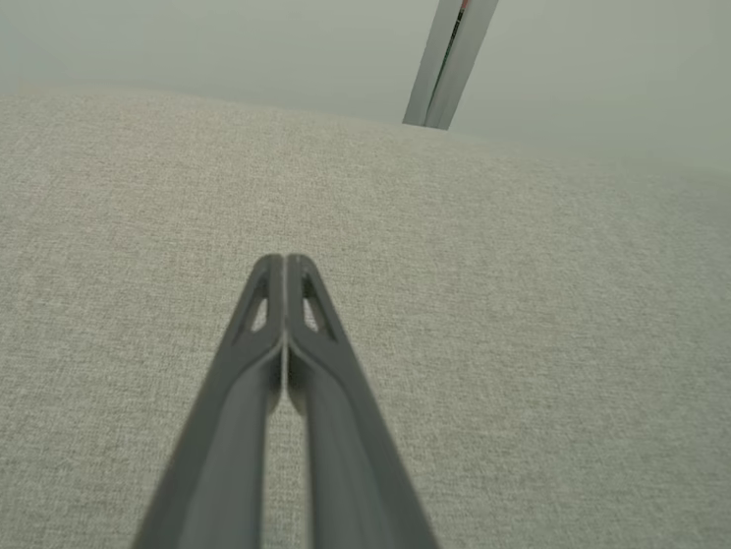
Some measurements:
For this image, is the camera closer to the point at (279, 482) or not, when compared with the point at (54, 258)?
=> yes
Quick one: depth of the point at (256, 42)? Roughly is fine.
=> about 65 centimetres
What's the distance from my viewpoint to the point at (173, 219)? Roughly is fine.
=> about 26 centimetres
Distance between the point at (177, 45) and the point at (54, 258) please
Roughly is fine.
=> about 54 centimetres
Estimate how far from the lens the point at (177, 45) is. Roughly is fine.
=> about 63 centimetres
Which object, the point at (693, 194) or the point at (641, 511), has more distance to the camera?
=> the point at (693, 194)
